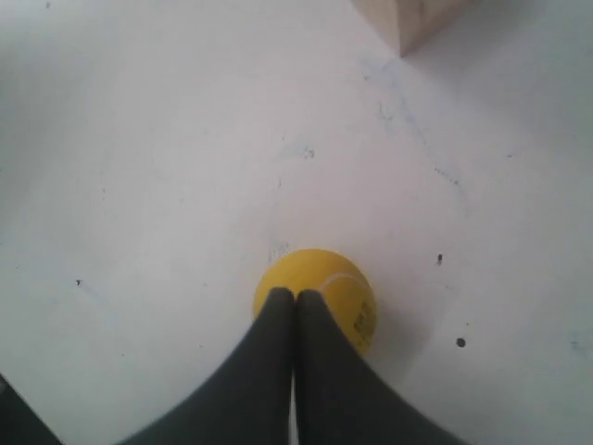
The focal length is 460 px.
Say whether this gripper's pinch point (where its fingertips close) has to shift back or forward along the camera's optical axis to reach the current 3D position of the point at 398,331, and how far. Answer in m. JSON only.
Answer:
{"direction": "forward", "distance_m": 0.121}

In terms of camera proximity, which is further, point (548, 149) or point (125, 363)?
point (125, 363)

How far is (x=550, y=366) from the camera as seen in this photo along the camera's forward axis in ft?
0.727

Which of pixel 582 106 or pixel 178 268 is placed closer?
pixel 582 106

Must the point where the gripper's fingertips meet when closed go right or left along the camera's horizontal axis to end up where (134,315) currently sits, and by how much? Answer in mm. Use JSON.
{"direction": "left", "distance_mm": 97}

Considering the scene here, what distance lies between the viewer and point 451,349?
0.767ft

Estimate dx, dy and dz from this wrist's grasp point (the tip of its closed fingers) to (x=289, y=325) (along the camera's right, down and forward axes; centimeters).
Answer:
(-0.1, -0.6, -2.5)

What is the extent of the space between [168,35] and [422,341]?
0.835 ft

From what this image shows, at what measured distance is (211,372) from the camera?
0.262 metres

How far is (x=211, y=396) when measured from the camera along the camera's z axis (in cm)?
7.0

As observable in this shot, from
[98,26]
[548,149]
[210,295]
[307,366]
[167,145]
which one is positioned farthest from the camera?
[98,26]

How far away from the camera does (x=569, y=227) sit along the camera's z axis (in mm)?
232

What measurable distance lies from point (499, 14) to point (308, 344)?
24.9 cm

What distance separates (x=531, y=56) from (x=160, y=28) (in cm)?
23.6

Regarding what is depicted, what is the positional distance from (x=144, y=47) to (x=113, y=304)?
17.4 centimetres

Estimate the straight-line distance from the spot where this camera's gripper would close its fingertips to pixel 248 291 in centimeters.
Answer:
14.9

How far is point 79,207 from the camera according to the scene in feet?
1.004

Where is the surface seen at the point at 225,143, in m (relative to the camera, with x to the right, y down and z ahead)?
(-0.044, -0.038, 0.289)

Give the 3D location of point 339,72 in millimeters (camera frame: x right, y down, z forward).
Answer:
(27, -80, 280)

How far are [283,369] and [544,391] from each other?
0.635 ft

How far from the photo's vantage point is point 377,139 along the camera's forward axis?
0.872ft

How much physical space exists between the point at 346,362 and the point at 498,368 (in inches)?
7.02

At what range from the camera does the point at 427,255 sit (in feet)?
0.806

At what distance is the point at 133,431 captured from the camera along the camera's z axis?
26.7cm

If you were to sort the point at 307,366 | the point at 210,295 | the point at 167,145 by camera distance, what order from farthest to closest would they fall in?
the point at 167,145 > the point at 210,295 > the point at 307,366

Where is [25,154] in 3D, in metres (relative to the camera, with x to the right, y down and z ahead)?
(-0.190, -0.034, 0.326)

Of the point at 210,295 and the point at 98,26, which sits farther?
the point at 98,26
